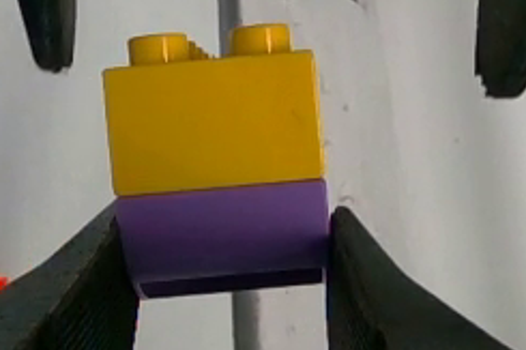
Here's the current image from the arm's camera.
The purple brick at (247, 237) length? I need it in mm. Just the number.
30

Let's figure out how wide the yellow brick at (194, 123) is. I need it in mm. Just the number.
18

length the yellow brick at (194, 123) please
I need it in mm. Just the number.
30

